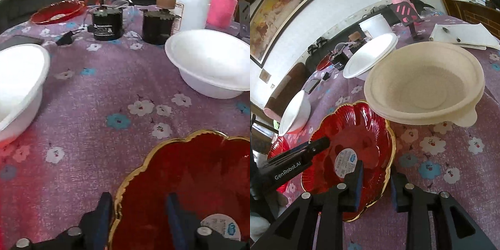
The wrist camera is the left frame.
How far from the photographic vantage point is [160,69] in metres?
0.236

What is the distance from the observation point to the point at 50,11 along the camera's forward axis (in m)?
0.446

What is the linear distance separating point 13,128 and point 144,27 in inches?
10.33

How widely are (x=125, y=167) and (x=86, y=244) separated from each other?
8.6 centimetres

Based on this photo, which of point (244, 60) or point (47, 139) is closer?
point (47, 139)

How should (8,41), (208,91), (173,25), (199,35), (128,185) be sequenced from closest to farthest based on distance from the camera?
(128,185) → (208,91) → (199,35) → (173,25) → (8,41)

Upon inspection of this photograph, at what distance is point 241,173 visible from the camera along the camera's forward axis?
0.126 metres

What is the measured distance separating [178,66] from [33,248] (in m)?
0.193

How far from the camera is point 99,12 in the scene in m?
0.274

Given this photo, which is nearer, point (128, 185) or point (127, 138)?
point (128, 185)

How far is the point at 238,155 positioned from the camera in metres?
0.129

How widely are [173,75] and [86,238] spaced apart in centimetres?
21.6

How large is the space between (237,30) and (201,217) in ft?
1.837

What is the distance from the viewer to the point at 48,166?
148 millimetres

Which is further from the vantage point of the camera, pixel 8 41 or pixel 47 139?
pixel 8 41

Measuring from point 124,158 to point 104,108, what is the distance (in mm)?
64

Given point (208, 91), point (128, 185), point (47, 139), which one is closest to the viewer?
point (128, 185)

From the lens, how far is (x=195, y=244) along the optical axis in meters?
0.061

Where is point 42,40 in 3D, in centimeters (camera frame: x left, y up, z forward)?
(18.2, 19.1, 33.0)

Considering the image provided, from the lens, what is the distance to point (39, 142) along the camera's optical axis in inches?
6.47

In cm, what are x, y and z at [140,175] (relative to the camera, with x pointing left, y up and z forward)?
(-1.1, -3.4, 11.5)

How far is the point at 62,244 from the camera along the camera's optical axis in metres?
0.061

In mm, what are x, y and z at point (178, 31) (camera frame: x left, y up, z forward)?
(-103, 194, 317)
